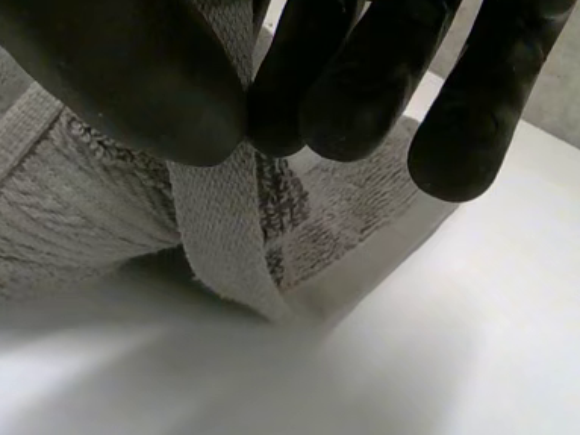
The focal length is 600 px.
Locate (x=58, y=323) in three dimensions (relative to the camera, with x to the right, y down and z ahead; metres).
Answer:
(-0.065, 0.030, 0.166)

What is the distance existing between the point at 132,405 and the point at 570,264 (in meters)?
0.27

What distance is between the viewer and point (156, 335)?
0.574 feet

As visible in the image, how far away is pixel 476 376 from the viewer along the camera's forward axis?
0.22 meters

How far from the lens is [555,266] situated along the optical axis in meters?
0.33

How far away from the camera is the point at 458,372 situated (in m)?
0.21

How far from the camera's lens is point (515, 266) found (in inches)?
12.15

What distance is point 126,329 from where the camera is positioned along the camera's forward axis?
0.17m

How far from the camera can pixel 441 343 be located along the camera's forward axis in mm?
226

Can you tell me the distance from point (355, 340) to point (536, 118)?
48.7cm

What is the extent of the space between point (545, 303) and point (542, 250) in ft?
0.21

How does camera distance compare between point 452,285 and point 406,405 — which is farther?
point 452,285

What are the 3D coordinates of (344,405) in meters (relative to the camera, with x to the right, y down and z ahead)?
(0.016, 0.056, 0.181)

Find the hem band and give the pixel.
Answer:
(223,231)

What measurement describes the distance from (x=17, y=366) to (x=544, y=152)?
1.640 feet

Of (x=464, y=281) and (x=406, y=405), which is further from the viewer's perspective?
(x=464, y=281)

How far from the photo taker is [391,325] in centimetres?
22.4

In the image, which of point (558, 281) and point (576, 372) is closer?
point (576, 372)
